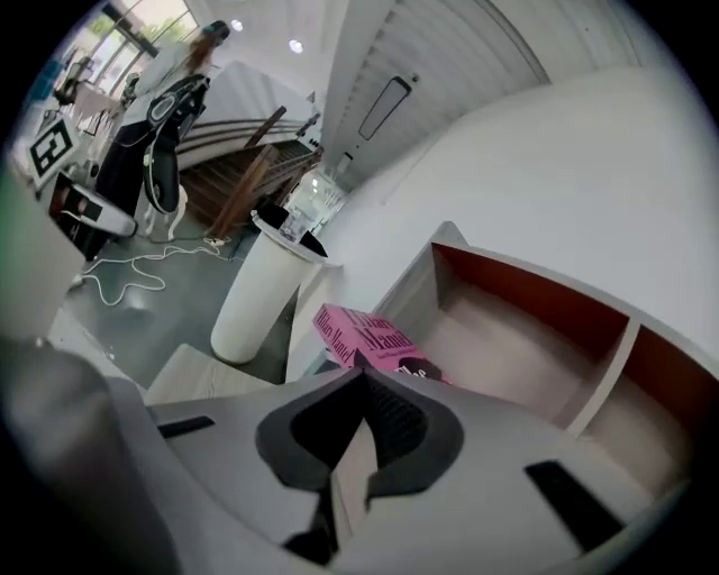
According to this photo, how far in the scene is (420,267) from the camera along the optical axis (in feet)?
1.04

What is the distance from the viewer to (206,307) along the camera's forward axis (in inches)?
35.71

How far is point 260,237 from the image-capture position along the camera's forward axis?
2.044 ft

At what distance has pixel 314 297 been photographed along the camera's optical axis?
1.29 meters

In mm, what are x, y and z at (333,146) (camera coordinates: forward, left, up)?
(3269, 734, 3233)

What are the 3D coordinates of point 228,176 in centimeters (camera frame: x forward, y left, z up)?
(211.6, 228.7, 183.5)

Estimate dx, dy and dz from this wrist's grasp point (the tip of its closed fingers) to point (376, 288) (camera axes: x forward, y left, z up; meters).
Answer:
(0.540, -0.053, 0.045)

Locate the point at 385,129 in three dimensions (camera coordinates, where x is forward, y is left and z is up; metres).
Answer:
(1.957, -0.307, 2.278)

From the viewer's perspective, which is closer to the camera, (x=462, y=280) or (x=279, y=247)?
(x=462, y=280)

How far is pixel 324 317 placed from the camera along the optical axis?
7.84 inches

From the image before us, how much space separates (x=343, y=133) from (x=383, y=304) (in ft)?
12.24

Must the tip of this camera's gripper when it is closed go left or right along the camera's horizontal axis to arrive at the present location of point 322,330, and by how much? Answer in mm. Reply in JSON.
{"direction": "left", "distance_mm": 42}

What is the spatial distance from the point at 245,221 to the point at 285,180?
3.950 ft

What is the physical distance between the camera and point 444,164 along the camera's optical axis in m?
0.78

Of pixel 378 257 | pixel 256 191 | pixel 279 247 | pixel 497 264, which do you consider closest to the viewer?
pixel 497 264

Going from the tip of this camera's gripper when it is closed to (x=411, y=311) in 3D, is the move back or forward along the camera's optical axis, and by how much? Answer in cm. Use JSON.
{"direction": "forward", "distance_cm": 24.3}

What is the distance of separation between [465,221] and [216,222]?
2.45 m

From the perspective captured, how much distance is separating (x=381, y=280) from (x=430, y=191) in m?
0.51

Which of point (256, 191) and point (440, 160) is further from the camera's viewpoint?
point (256, 191)

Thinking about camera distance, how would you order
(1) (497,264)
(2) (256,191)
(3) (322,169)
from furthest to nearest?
(3) (322,169), (2) (256,191), (1) (497,264)

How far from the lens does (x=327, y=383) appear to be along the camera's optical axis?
87 mm

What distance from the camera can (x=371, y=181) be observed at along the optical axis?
2.58 meters

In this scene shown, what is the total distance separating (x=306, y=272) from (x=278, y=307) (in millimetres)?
213

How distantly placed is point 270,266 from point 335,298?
391 millimetres

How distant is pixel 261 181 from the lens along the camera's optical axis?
189.2 centimetres

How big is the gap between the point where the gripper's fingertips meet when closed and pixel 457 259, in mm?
266

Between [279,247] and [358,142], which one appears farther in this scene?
[358,142]
